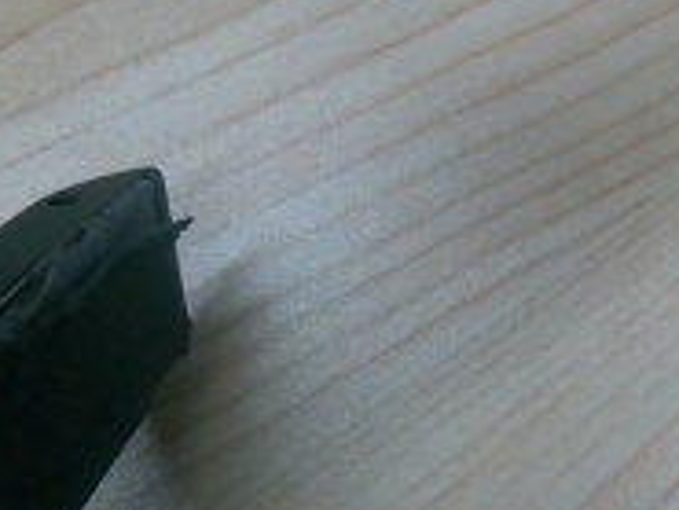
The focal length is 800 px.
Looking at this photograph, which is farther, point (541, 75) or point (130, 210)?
point (541, 75)

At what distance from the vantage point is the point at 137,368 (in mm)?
82

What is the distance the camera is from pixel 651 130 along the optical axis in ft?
0.330

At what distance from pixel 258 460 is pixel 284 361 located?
1.2 centimetres

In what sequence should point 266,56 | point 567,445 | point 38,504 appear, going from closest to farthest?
point 38,504
point 567,445
point 266,56

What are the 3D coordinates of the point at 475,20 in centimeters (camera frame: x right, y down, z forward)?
(1.9, -3.3, 11.0)

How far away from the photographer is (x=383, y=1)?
0.114 meters

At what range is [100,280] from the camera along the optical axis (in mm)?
75

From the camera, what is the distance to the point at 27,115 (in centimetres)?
11.6

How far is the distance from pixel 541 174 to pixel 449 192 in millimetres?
12

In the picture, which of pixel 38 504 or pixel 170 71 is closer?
pixel 38 504

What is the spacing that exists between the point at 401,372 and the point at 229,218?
30mm

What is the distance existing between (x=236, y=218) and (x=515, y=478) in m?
0.048

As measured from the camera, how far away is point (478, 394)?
94 millimetres

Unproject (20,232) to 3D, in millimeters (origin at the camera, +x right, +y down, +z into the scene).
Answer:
(-27, -2, 78)

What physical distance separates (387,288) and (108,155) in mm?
41

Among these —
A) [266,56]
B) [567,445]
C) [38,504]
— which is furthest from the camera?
[266,56]

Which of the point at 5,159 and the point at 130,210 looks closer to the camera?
the point at 130,210

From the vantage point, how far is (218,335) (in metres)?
0.102

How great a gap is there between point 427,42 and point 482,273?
0.114ft

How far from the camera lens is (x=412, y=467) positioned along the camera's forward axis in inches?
3.65

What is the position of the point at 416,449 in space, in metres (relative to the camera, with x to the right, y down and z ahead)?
(0.009, 0.022, 0.093)

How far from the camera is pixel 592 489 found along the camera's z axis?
0.088 meters
